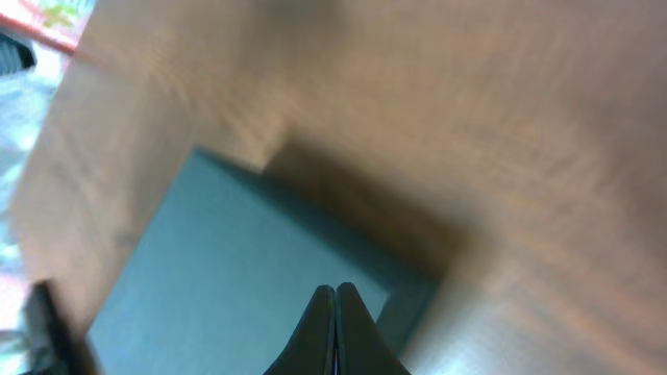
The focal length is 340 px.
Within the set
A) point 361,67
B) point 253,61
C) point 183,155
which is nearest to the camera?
point 361,67

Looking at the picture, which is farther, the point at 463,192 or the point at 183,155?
the point at 183,155

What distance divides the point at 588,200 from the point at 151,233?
0.31 meters

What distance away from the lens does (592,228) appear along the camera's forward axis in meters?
0.19

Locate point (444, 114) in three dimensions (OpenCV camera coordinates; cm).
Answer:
(8.6, -5.4, 25.4)

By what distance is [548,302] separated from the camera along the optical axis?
19.7cm

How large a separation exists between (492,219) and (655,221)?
0.261 ft

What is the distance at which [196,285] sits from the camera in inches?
9.33

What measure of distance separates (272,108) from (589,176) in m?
0.28

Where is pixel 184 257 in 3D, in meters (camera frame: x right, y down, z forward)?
(-0.108, 0.053, 0.250)

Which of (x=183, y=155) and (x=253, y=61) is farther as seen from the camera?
(x=183, y=155)

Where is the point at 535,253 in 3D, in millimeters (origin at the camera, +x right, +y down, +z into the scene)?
(125, 42, 205)

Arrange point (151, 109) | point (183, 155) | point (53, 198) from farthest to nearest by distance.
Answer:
point (53, 198) → point (151, 109) → point (183, 155)

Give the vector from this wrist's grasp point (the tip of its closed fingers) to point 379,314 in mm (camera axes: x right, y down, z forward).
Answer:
(25, 28, 71)

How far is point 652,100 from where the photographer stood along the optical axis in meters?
0.19

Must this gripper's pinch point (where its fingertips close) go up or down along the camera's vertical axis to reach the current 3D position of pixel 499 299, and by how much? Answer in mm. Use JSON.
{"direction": "down", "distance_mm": 36}

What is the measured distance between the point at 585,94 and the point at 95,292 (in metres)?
0.60

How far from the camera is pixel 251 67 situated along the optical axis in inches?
15.36

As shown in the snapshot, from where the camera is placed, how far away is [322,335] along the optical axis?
68 millimetres

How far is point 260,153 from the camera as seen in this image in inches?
13.88

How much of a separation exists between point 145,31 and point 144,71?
0.08 m

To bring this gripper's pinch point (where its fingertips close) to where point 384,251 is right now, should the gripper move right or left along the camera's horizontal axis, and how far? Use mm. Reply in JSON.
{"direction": "right", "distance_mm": 41}

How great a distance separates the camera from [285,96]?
350 mm

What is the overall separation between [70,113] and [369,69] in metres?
0.68

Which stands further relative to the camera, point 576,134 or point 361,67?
point 361,67

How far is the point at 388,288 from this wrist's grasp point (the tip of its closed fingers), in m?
0.08

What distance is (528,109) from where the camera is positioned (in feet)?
0.73
